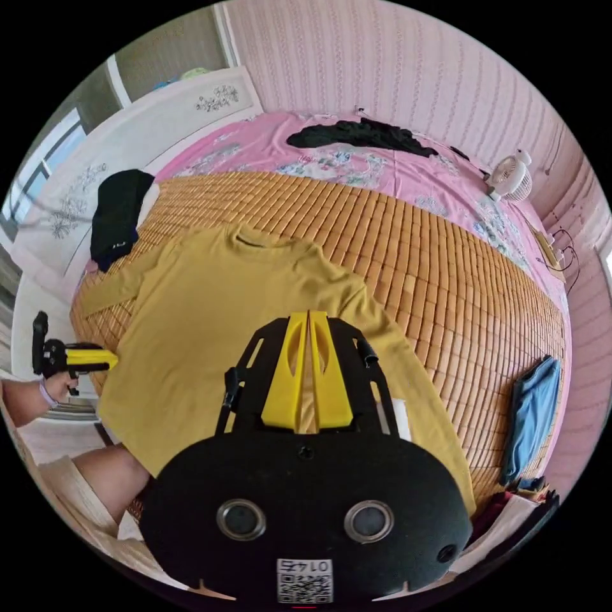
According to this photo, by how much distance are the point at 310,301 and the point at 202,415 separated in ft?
0.915

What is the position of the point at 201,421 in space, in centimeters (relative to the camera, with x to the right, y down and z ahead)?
(-18.5, 19.1, 24.2)

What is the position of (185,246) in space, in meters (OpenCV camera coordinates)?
(-0.315, -0.168, 0.381)

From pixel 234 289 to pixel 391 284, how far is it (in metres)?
0.299

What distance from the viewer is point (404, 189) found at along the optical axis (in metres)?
0.417

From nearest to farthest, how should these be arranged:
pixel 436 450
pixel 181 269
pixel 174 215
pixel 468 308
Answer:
pixel 436 450 < pixel 468 308 < pixel 181 269 < pixel 174 215

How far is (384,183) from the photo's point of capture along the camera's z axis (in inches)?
16.82

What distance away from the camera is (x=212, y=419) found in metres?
0.245

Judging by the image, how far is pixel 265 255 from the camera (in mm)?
352

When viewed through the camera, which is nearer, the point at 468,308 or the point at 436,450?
the point at 436,450

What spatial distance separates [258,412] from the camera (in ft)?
0.198

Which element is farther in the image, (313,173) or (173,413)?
(313,173)

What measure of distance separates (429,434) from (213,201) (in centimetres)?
76.9

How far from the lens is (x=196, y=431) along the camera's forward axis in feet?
0.771

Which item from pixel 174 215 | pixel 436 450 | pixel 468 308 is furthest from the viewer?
pixel 174 215

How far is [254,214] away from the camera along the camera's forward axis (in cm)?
40.2

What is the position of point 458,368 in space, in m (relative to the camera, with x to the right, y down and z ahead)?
(0.277, 0.104, 0.249)

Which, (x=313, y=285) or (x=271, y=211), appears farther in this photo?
(x=271, y=211)

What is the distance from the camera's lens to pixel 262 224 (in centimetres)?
38.5

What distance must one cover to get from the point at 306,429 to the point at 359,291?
237 mm

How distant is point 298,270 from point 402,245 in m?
0.236

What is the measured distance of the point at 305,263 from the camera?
319 millimetres

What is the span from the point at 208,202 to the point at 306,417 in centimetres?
61.8
